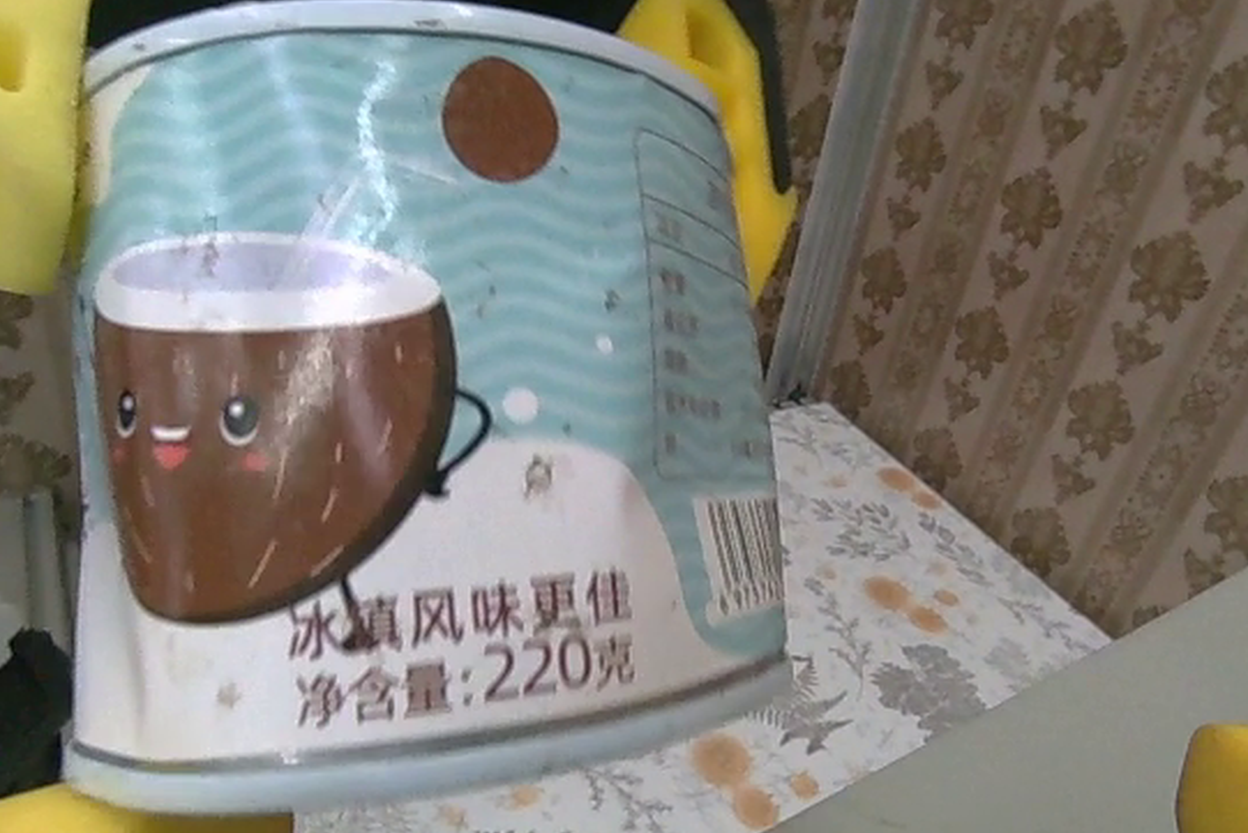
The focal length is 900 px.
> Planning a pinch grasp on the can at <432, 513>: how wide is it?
Close to 6.4cm.
